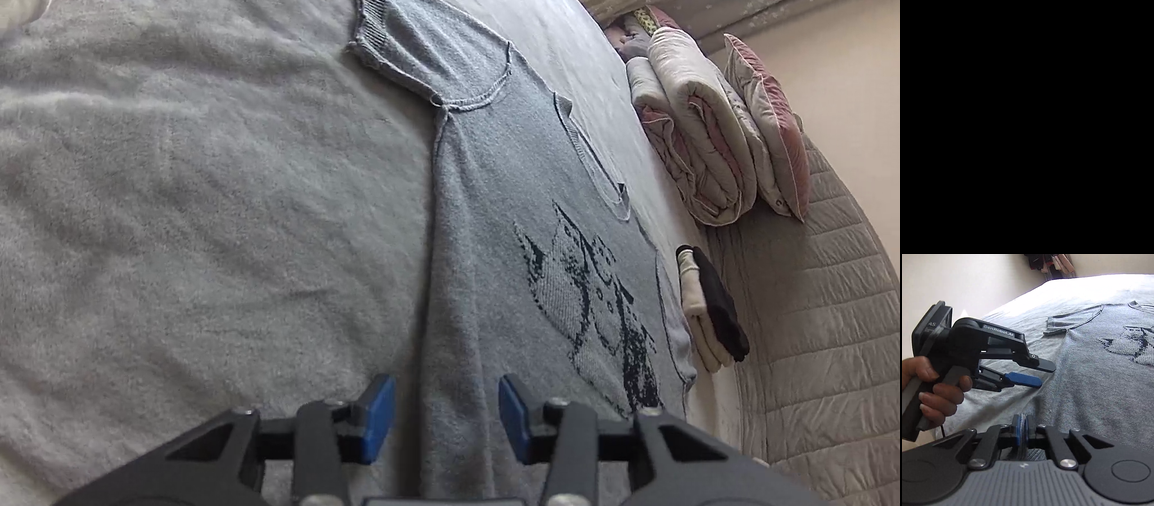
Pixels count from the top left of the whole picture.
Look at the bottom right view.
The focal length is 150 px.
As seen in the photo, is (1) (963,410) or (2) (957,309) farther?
(2) (957,309)

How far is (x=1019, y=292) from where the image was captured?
6.503 feet

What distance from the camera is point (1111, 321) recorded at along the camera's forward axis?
1.004 ft

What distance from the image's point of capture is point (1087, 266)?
180.8cm

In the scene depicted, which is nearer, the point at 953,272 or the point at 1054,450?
the point at 1054,450

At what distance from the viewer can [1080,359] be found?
0.240 m

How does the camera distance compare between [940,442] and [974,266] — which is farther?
[974,266]

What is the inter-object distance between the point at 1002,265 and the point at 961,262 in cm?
62.3

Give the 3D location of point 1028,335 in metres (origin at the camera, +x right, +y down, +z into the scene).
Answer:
(0.001, -0.123, 0.413)

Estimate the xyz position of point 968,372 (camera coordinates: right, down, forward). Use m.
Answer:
(-0.067, -0.009, 0.167)

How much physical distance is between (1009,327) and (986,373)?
386 millimetres

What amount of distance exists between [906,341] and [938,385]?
1404mm

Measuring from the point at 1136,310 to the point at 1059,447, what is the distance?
1.404 feet

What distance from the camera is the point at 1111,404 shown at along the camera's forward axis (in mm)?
155

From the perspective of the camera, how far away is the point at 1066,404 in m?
0.182

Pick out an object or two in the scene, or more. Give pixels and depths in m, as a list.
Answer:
- grey knit sweater (1114,388): 0.169 m

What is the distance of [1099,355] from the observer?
22.8 centimetres

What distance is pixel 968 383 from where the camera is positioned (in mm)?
158
